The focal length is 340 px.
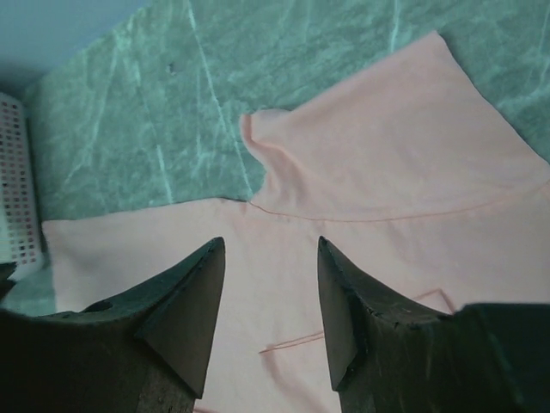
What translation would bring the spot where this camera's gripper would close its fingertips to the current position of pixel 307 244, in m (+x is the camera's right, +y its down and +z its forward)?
(0.028, 0.017, 0.153)

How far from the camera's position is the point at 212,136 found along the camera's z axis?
351 mm

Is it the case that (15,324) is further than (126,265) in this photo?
No

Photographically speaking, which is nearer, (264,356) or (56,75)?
(264,356)

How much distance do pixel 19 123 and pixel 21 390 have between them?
63.0 centimetres

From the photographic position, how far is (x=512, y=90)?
0.222 metres

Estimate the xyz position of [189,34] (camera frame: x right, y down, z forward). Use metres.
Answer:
(-0.100, -0.183, 0.362)

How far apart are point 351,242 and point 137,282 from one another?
28.7 centimetres

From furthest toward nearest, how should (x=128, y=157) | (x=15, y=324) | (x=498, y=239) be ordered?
1. (x=128, y=157)
2. (x=498, y=239)
3. (x=15, y=324)

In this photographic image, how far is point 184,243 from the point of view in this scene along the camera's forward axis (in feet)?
1.241

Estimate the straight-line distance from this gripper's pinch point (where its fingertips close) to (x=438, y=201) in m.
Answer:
0.157

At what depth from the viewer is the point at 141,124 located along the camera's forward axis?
406 mm

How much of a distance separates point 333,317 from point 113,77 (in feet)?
1.471

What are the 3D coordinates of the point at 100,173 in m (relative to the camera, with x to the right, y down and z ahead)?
(-0.243, -0.042, 0.451)

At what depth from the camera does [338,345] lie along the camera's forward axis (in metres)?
0.093

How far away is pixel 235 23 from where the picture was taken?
331mm

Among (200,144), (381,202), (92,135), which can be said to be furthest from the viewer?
(92,135)

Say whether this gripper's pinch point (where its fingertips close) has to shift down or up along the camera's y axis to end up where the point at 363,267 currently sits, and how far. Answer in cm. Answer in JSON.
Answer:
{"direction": "down", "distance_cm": 3.3}

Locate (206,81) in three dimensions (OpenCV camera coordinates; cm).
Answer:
(-7.9, -12.9, 35.3)

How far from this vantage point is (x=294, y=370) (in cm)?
31.3

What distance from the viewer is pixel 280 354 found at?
32.0 centimetres

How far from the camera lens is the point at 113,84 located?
43.1 cm

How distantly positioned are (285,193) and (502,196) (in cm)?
16.8

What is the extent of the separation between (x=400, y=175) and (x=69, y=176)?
0.465m

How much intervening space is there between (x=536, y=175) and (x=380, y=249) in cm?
11.6

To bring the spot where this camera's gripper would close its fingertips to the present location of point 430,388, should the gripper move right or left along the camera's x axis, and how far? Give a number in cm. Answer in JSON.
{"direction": "right", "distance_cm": 2.5}

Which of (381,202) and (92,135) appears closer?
(381,202)
